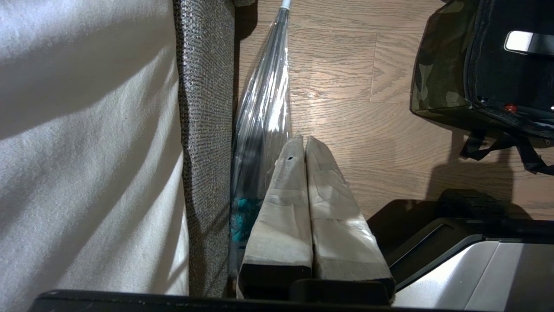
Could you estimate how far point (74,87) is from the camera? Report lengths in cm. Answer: 12.4
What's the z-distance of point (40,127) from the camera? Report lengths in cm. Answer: 10.8
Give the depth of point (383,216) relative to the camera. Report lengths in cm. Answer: 59.5
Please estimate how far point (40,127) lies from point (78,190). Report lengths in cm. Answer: 3.2
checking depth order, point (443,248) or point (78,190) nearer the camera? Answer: point (78,190)
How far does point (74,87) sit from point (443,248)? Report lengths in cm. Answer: 40.0
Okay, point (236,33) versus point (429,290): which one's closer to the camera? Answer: point (429,290)
